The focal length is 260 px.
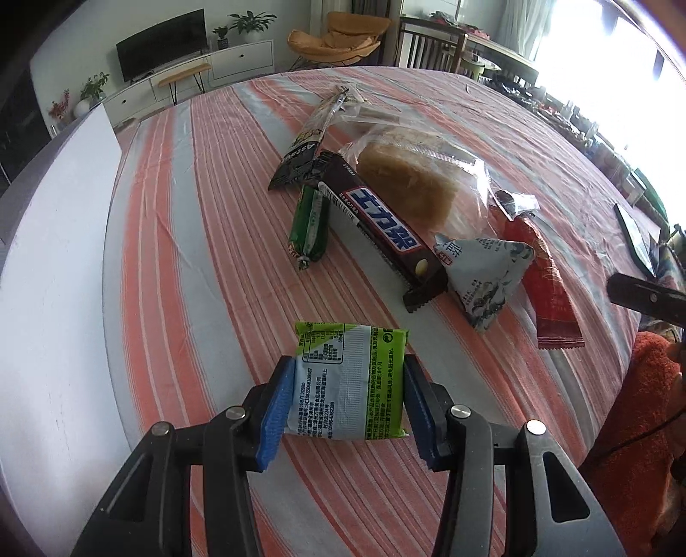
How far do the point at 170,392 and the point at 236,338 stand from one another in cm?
5.3

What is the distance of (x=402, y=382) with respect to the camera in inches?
4.15

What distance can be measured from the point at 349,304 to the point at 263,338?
0.05 metres

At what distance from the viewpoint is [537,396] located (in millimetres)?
128

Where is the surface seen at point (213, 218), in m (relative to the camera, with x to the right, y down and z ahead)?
(-0.103, -0.058, 0.181)

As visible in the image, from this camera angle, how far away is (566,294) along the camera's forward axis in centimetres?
12.7

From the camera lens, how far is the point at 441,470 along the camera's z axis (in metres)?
0.06

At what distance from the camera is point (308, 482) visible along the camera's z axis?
104 mm

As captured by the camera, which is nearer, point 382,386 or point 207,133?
point 382,386

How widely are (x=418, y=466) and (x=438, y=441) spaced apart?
0.207 ft

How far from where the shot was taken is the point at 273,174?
210 mm

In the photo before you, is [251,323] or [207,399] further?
[251,323]

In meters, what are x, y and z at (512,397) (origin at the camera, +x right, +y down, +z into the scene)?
(0.101, 0.063, 0.129)

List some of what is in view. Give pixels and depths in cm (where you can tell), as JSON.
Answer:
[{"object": "white board", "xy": [51, 278]}, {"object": "dark chocolate bar", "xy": [386, 227], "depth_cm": 14.1}, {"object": "green sausage stick", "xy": [309, 223], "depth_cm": 15.3}, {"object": "striped tablecloth", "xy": [180, 240], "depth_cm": 17.0}, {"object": "red packet", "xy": [549, 295], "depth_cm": 13.0}, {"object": "grey triangular packet", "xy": [484, 274], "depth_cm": 13.6}]

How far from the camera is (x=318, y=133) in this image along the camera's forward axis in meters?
0.20

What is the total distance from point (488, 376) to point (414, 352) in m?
0.05

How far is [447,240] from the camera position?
149mm

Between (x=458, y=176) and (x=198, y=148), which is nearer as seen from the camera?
(x=458, y=176)
